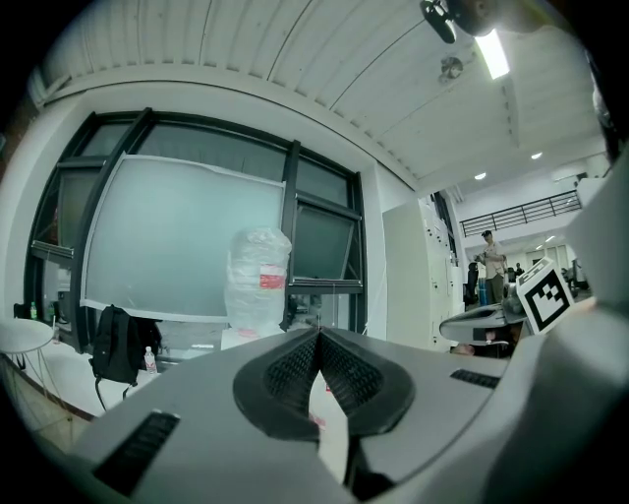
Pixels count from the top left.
* **the wrapped bottle located at (257,278) depth:** 0.54 meters
* **the point at (217,187) depth:** 1.04 meters
* **the point at (280,175) depth:** 1.41 meters
* **the point at (432,170) depth:** 1.94 meters
* **the point at (219,192) depth:** 1.04 meters
* **the point at (257,270) depth:** 0.55 meters
